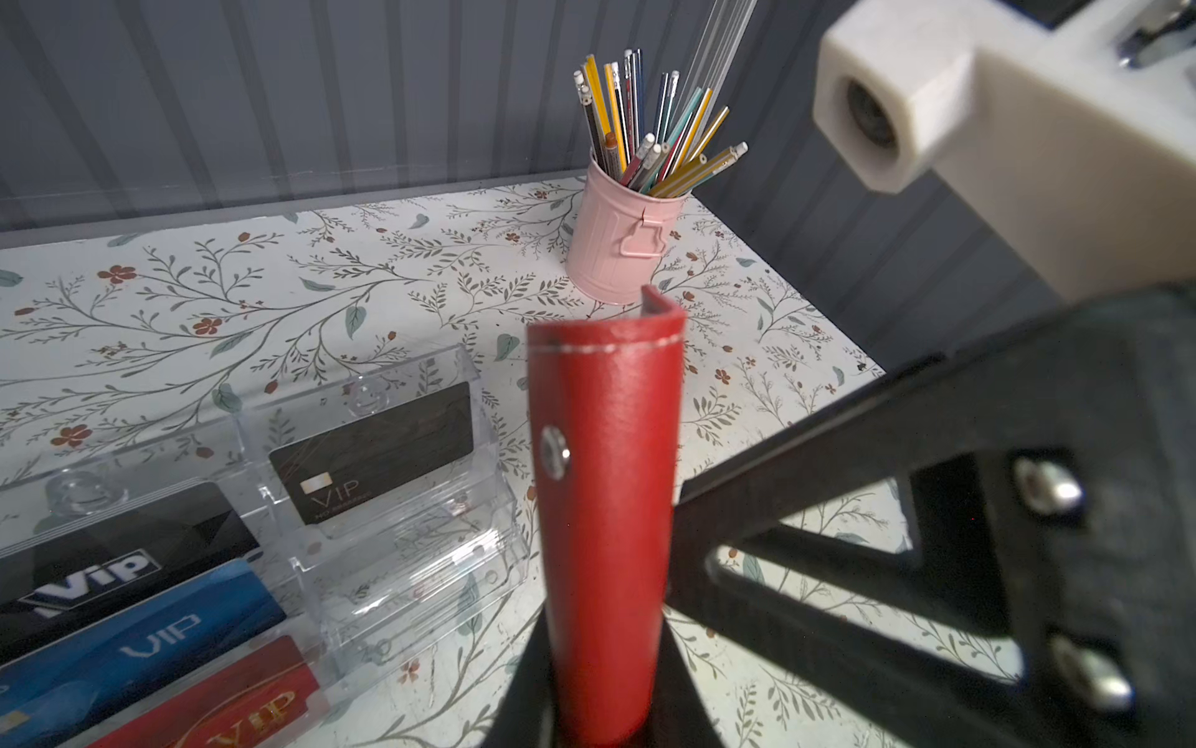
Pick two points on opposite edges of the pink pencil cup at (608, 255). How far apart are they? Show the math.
Real size ~ 10.7 cm
Endpoints: (593, 298), (633, 192)
Size in pixels = sqrt((633 - 593)**2 + (298 - 192)**2) = 113 px
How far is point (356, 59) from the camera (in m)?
0.370
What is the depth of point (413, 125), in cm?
43.6
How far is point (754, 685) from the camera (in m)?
0.260
